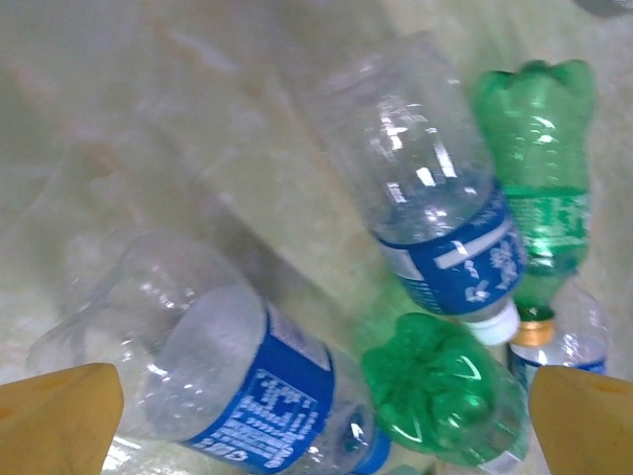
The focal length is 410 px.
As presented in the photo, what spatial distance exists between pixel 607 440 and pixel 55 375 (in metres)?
0.101

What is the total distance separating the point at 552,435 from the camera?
8.4cm

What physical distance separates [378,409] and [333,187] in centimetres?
10.6

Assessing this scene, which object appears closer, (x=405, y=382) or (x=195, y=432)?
(x=195, y=432)

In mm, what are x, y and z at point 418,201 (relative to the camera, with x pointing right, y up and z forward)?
(41, 14, 165)

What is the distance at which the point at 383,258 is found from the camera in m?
0.227

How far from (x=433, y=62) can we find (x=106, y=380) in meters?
0.150

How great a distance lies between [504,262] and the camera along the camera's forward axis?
181 mm

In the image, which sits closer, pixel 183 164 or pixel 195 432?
pixel 195 432

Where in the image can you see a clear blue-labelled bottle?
(247, 384)

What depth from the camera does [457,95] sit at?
0.547ft

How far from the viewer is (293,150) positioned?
0.627 ft

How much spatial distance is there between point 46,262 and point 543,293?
242 mm

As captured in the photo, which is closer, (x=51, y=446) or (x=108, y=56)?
(x=51, y=446)

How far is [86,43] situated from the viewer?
0.144 m

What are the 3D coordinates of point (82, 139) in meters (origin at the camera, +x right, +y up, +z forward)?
(-0.084, 0.035, 0.147)

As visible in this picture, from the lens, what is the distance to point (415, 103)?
0.154m

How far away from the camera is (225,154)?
175mm

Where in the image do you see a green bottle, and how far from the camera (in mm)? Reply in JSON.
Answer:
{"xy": [445, 391], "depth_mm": 176}
